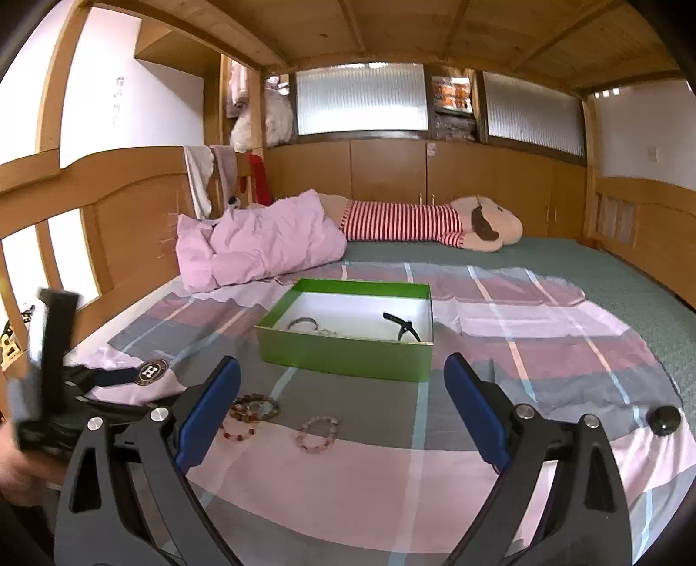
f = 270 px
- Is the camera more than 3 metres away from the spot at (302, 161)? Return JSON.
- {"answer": false}
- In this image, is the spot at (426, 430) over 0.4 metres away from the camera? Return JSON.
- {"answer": false}
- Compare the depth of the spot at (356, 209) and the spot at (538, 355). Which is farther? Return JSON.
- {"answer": "spot at (356, 209)"}
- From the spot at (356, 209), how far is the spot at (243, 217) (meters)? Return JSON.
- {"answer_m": 0.516}
